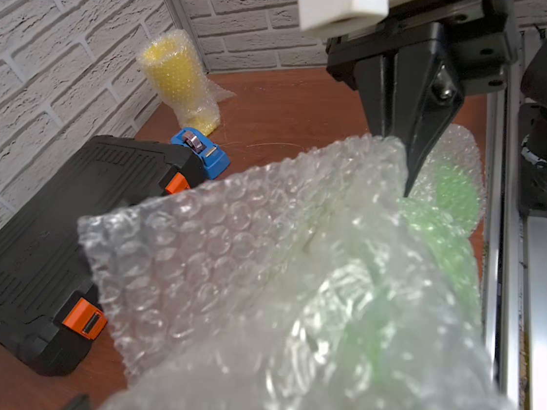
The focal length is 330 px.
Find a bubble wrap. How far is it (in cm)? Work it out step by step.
Position in the image: (169, 60)
Opposite edges: (163, 100), (203, 71)
Size in the image = √((203 − 163)² + (100 − 71)²) = 49 px
Real size ≈ 9.4 cm
Depth = focal length × real size / size in the image = 330 × 9.4 / 49 = 63.3 cm
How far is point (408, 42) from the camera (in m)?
0.180
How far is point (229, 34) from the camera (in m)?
0.827
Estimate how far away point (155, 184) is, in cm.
50.6
